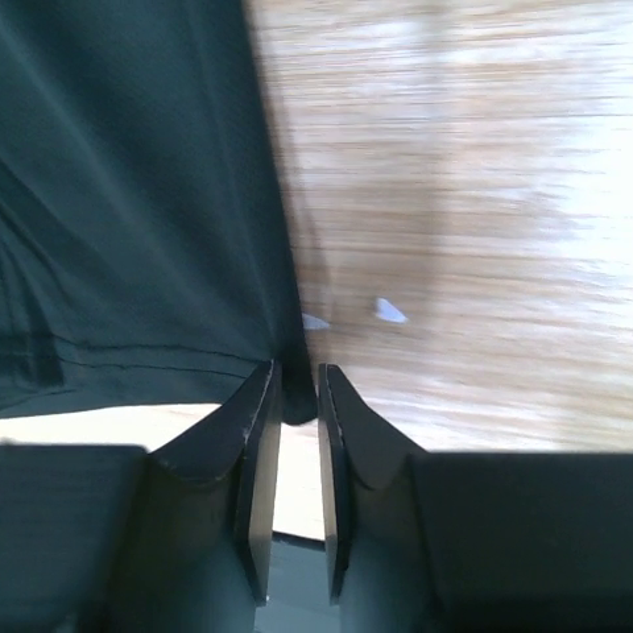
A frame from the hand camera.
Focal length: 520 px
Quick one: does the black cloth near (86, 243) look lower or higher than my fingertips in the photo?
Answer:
In the photo, the black cloth near (86, 243) appears higher than the fingertips.
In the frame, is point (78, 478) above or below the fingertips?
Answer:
In the frame, point (78, 478) is below the fingertips.
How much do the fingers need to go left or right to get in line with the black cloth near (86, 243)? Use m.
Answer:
0.069 meters to the left to line up with the black cloth near (86, 243).
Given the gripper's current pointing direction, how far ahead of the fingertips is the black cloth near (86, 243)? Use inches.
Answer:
Approximately 1.7 inches.
